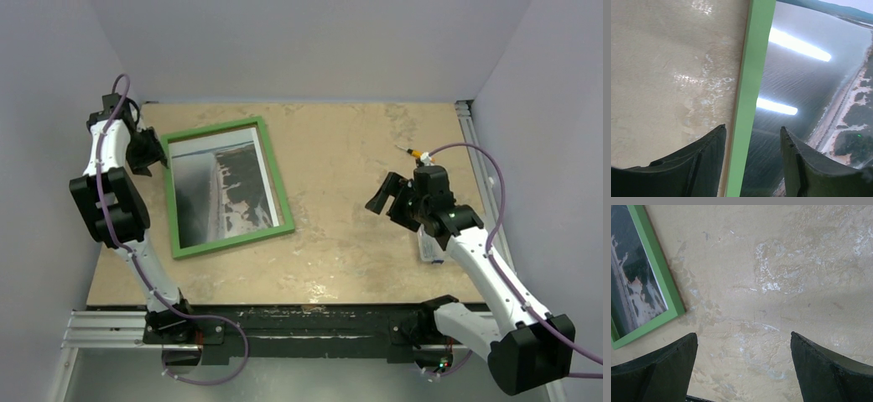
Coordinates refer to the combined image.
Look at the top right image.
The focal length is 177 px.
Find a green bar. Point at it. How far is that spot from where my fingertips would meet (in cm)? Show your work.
Where the fingertips would meet: at (753, 129), depth ≈ 14.8 cm
Green bar: at (754, 61), depth ≈ 19.9 cm
Ahead = object depth − fingertip depth = 19.9 − 14.8 = 5.1 cm
Right of the fingertips ≈ -0.1 cm
Down from the fingertips ≈ -6.7 cm
Distance = √(ahead² + right² + down²) = √(5.1² + (-0.1)² + (-6.7)²) = 8.4 cm
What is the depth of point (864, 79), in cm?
23.8
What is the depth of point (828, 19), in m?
0.19
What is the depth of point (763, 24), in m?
0.18
